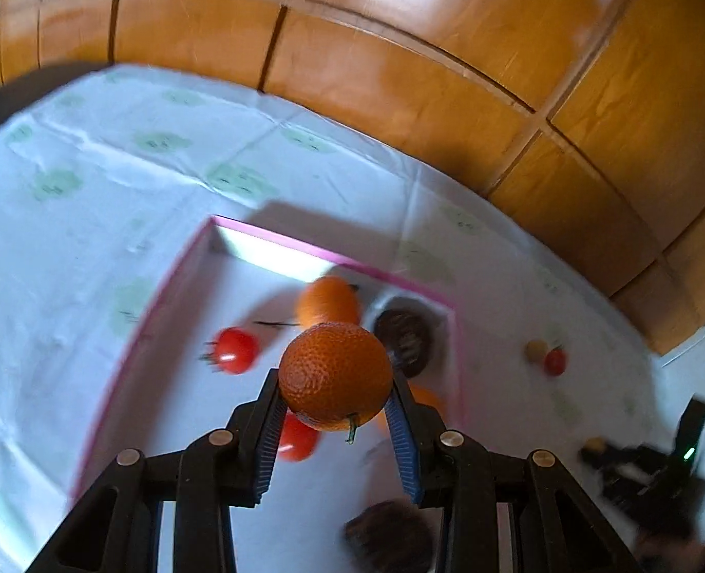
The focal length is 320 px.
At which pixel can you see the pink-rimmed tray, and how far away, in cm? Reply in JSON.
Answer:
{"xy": [132, 347], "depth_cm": 12.3}

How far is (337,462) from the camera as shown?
157 millimetres

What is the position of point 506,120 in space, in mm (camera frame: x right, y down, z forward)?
(217, -231, 358)

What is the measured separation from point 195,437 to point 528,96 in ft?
1.64

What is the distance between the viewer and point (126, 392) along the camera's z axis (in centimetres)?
12.1

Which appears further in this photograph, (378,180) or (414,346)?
(378,180)

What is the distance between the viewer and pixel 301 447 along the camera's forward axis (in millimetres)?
133

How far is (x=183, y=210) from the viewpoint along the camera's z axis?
0.711 feet

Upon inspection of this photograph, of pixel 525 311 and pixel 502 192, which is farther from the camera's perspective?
pixel 502 192

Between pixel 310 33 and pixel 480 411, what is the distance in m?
0.48

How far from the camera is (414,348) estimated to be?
193mm

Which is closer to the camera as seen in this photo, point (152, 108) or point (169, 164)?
point (169, 164)

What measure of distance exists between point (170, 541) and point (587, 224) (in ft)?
2.06

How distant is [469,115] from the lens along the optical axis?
14.55 inches

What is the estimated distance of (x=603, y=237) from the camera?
1.378 ft

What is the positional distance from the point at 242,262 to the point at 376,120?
0.32 meters

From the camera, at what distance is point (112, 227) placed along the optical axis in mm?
184

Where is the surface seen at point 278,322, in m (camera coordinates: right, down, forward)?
(-0.047, 0.022, 0.193)
